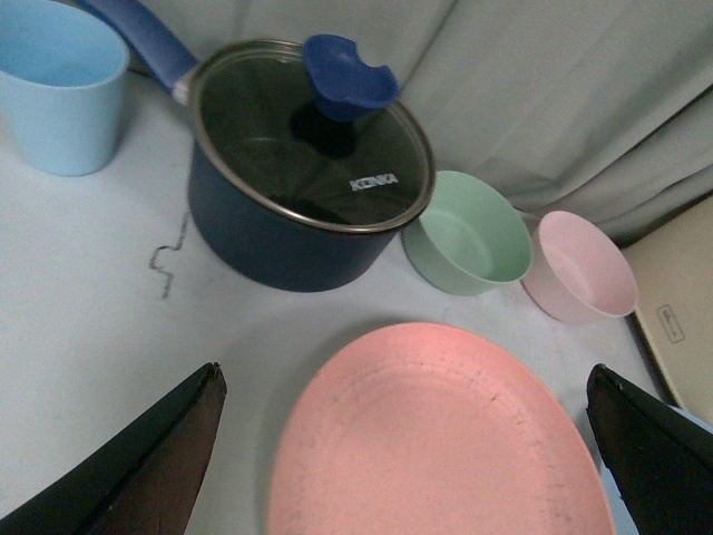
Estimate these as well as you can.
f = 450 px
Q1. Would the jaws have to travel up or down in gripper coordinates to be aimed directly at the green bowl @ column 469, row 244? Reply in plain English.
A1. In the end effector's frame, the vertical direction toward the green bowl @ column 469, row 244 is down.

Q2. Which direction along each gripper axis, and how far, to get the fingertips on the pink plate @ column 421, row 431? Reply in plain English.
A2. The TCP reaches the pink plate @ column 421, row 431 after a tool-frame translation of 3 centimeters to the right, 17 centimeters down and 12 centimeters forward.

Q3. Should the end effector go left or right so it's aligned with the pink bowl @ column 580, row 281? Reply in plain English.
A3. The pink bowl @ column 580, row 281 lies to the gripper's right.

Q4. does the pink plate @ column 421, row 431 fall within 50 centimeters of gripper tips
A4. Yes

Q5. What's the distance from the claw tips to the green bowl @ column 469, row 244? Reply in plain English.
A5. Straight-line range from the fingertips to the green bowl @ column 469, row 244: 34 centimeters.

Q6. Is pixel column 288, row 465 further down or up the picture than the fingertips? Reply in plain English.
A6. In the picture, pixel column 288, row 465 appears further down.

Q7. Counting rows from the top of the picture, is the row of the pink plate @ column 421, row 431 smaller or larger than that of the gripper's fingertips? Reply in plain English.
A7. The row number is larger for the pink plate @ column 421, row 431.

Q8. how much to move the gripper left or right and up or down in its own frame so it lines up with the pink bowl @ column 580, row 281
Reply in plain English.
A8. To center the pink bowl @ column 580, row 281 on the tool axis, the gripper moves 23 centimeters to the right and 17 centimeters down.

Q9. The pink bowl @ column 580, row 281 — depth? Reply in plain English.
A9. The pink bowl @ column 580, row 281 is at a depth of 47 centimeters.

